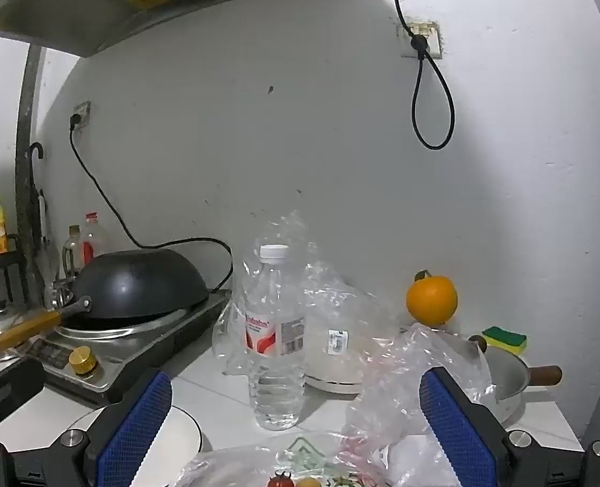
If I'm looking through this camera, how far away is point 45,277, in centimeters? 92.3 centimeters from the camera.
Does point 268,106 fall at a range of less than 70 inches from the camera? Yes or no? Yes
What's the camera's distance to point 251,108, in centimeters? Depth: 69.9 centimeters.
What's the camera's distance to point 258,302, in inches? Depth: 14.0 inches.
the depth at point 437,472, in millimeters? It's about 224 millimeters away.
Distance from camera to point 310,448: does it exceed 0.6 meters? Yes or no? No
